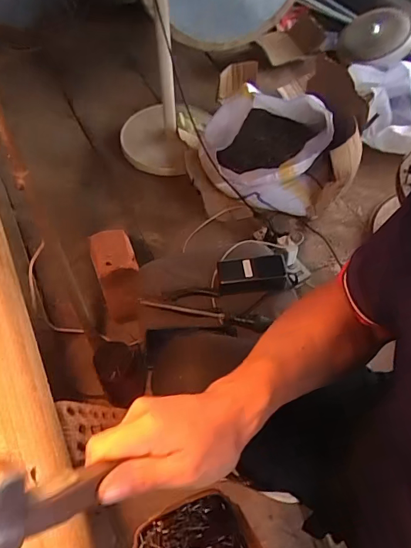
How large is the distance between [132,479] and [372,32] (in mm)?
1608

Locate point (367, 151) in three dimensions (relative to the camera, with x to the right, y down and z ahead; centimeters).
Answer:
(46.3, -35.1, 122.7)

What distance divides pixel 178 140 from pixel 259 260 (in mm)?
632

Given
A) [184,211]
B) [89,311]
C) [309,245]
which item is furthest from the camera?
[184,211]

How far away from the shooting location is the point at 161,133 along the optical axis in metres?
1.291

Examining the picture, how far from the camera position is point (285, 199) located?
1.198 metres

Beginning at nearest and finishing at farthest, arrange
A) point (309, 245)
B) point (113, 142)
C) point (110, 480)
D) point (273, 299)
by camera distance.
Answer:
point (110, 480) → point (273, 299) → point (309, 245) → point (113, 142)

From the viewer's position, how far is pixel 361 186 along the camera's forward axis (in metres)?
1.236

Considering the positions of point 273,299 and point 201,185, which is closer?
point 273,299

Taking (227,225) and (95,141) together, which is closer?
(227,225)

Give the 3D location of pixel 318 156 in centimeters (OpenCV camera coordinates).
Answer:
(28.6, -29.7, 108.8)

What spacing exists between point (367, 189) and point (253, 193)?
342 millimetres

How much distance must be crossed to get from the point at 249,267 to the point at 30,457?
0.508 m

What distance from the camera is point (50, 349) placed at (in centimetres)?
95.4

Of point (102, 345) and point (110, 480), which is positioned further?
point (102, 345)

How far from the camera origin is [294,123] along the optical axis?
4.211 ft

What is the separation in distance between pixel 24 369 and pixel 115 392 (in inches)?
15.91

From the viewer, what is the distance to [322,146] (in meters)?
1.058

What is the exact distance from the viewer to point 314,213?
123.7 centimetres

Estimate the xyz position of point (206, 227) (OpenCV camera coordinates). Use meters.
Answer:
(0.004, -0.128, 1.198)

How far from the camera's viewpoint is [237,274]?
84.4 cm

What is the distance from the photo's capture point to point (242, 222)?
1.220m

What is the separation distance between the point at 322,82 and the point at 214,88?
2.227 feet
